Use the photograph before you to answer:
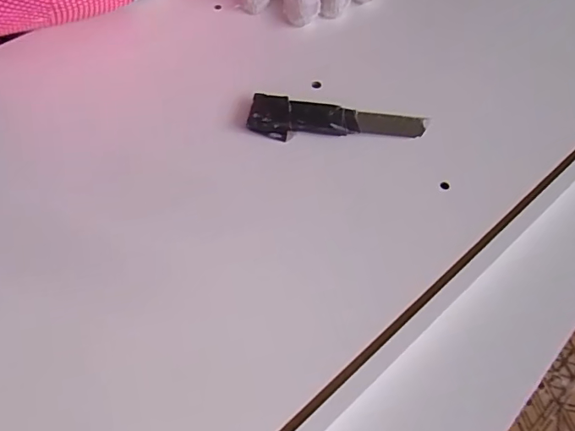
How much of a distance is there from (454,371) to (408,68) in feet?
1.248

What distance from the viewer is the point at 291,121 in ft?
0.841

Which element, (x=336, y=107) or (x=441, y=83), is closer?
(x=336, y=107)

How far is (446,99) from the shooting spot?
1.525ft

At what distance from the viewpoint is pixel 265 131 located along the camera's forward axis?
254 millimetres

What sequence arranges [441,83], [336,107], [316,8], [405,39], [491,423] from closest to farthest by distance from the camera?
[491,423] < [336,107] < [316,8] < [441,83] < [405,39]

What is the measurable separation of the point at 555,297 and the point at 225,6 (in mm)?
259

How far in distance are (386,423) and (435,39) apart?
17.13 inches

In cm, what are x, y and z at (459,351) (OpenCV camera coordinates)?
(8.0, 6.3, 22.8)

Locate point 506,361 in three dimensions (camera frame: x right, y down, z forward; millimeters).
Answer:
(98, 66, 220)

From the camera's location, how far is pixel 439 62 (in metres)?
0.498

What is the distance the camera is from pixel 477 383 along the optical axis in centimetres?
21.5

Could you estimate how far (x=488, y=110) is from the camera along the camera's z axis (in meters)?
0.415

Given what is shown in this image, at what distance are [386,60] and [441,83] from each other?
8.2 cm

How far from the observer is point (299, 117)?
0.257 meters

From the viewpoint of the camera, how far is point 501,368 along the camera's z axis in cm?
21.8

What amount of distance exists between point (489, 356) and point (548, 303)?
1.67 inches

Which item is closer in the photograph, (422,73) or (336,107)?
(336,107)

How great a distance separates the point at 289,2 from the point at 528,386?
250 mm

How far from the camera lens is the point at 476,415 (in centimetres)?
20.6

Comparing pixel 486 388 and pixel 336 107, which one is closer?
pixel 486 388

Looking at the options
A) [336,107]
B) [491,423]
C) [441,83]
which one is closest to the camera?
[491,423]

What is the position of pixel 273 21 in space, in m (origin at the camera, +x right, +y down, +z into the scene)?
(-0.009, -0.126, 0.308)
